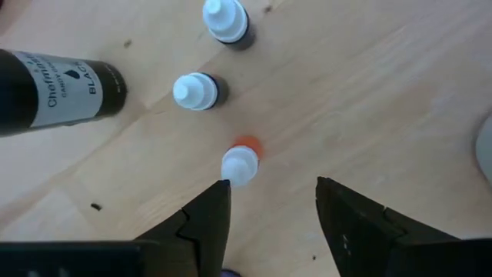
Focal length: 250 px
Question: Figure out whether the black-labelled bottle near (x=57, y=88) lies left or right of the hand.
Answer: Left.

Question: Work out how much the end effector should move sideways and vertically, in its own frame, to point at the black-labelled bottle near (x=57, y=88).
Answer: 9.2 cm to the left and 4.1 cm up.

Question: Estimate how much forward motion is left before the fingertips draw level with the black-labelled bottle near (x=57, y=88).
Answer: 1.0 cm.

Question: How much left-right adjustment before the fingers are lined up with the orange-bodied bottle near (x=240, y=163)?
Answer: 1.4 cm to the left.

